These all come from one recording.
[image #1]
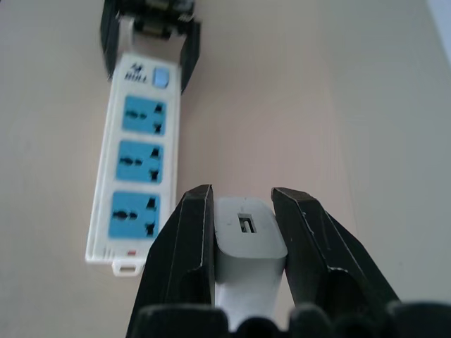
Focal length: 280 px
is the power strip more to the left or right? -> left
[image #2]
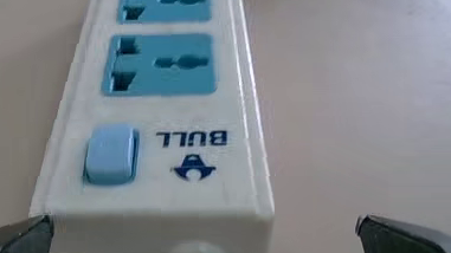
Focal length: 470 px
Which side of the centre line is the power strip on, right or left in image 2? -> left
